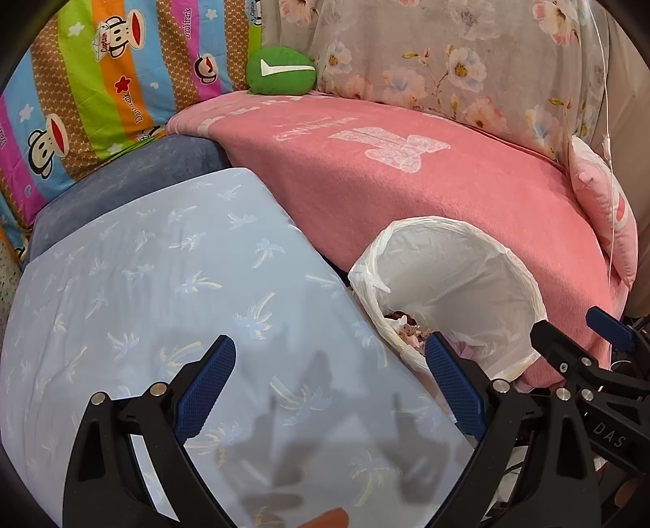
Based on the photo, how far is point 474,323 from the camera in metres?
0.372

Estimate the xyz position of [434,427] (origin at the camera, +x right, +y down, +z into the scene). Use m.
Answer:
(0.086, 0.134, 0.163)

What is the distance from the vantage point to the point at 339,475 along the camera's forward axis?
0.449 feet

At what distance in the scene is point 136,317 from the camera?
8.51 inches

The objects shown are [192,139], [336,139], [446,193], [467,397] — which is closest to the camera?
[467,397]

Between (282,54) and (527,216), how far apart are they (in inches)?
48.84

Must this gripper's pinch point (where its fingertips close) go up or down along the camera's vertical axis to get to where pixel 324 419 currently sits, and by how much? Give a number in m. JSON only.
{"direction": "down", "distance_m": 0.086}

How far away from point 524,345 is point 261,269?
1.072 feet

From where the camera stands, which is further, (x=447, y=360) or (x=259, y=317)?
(x=259, y=317)

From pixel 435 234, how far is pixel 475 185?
0.154 metres

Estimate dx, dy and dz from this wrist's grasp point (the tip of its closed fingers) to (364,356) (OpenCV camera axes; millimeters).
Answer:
(30, 45, 80)

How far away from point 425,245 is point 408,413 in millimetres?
256

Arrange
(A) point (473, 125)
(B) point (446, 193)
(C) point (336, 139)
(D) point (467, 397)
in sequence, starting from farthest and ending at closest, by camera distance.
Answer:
(A) point (473, 125) → (C) point (336, 139) → (B) point (446, 193) → (D) point (467, 397)

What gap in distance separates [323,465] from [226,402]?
9.3 cm

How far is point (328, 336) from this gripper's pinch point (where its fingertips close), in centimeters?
9.7

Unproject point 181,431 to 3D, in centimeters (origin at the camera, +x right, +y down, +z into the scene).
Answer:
(-4.8, 5.4, 5.7)

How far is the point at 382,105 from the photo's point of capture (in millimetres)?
836

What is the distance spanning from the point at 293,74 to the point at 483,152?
93.0 centimetres

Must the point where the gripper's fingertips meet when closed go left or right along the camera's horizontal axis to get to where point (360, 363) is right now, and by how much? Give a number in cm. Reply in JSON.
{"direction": "right", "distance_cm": 2.6}

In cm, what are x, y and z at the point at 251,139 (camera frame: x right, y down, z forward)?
(-19.3, -30.9, 53.3)

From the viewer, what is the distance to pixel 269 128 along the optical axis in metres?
0.532

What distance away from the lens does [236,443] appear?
0.149 m

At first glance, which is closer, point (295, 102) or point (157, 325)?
point (157, 325)

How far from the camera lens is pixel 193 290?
25.0cm

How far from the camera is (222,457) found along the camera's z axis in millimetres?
138

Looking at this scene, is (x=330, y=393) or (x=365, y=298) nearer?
(x=330, y=393)

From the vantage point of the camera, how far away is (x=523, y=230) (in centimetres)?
30.4
